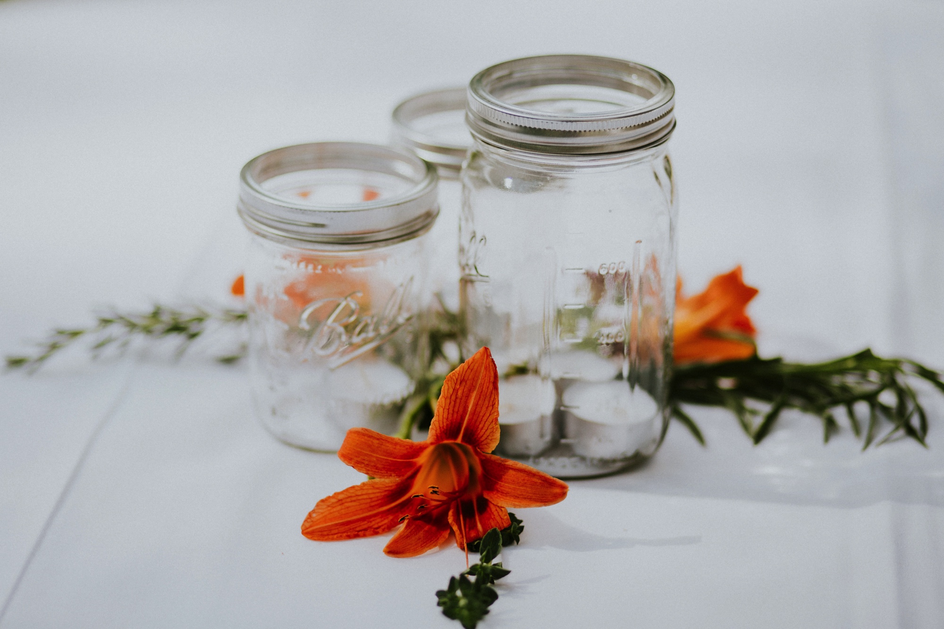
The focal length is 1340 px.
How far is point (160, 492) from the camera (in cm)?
60.0
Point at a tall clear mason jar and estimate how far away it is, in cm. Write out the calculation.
Location: (573, 256)
Edge pixels: (561, 55), (581, 474)
Size in the image = sqrt((581 - 561)^2 + (474 - 55)^2) = 419 px
True size ≈ 18.5 cm
Distance from the camera = focal length * true size / size in the image = 1340 * 18.5 / 419 = 59.2 cm
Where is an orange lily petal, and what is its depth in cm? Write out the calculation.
Location: (469, 404)
Edge pixels: (460, 440), (483, 348)
Size in the image = sqrt((483 - 460)^2 + (440 - 348)^2) = 95 px
True size ≈ 3.8 cm
Distance from the camera = focal length * true size / size in the image = 1340 * 3.8 / 95 = 53.6 cm
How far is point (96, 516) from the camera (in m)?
0.583
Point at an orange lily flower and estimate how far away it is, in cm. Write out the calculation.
Location: (435, 474)
Edge pixels: (307, 536), (497, 442)
Size in the image = sqrt((497 - 307)^2 + (536 - 442)^2) = 212 px
True size ≈ 8.8 cm
Distance from the camera = focal length * true size / size in the image = 1340 * 8.8 / 212 = 55.6 cm
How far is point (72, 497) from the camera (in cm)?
59.5
